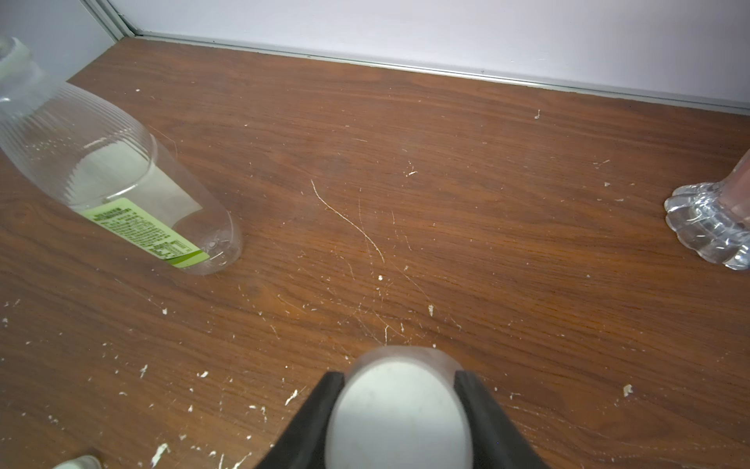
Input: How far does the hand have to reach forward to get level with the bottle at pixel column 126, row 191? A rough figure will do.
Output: 0.11 m
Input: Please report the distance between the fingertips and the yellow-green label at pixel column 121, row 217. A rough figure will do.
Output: 0.22 m
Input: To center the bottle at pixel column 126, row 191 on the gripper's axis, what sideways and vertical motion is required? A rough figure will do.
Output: left: 0.18 m; up: 0.03 m
